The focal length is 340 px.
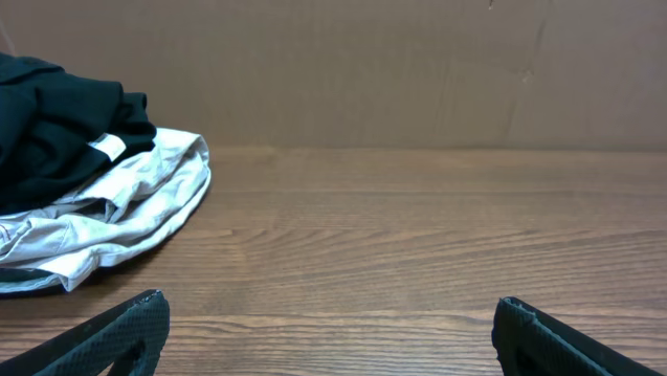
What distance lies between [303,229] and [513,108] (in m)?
0.459

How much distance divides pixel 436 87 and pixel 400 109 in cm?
6.9

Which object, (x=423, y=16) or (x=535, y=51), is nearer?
(x=423, y=16)

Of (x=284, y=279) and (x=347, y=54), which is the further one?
(x=347, y=54)

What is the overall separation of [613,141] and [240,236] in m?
0.732

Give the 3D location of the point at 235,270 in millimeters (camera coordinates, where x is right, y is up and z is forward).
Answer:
(-99, -83, 340)

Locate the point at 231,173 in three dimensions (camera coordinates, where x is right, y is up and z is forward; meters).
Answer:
(-0.155, 0.022, 0.519)

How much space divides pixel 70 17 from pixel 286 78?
1.026 feet

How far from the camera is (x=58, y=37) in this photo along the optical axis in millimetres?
494

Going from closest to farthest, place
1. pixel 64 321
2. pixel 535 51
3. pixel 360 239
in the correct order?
1. pixel 64 321
2. pixel 360 239
3. pixel 535 51

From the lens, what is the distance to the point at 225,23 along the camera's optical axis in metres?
0.499

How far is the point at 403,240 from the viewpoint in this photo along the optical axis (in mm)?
396

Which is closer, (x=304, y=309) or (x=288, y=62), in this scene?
(x=304, y=309)

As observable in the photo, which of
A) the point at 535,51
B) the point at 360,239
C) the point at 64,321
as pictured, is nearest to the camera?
the point at 64,321

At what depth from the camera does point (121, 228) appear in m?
0.306

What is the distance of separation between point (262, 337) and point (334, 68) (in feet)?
1.374

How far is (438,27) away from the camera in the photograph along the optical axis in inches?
20.62

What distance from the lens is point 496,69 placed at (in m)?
0.569

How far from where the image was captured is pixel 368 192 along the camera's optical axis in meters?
0.487

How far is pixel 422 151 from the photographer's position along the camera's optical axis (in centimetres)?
62.4

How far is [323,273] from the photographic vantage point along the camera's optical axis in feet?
1.124

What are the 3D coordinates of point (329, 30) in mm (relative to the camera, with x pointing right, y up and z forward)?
(-7, 238, 515)

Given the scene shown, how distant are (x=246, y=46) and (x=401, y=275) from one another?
1.330 ft
